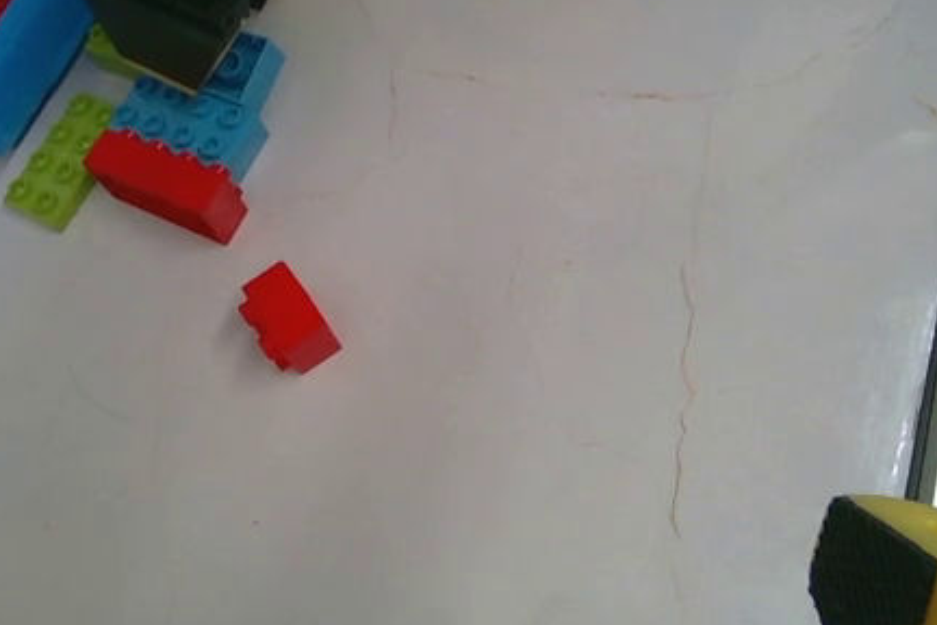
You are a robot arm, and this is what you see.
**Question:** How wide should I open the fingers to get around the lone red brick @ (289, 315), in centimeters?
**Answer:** 2.5 centimeters

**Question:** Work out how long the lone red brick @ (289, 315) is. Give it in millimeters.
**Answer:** 40 millimeters

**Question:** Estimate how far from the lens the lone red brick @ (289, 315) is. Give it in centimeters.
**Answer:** 31.1 centimeters

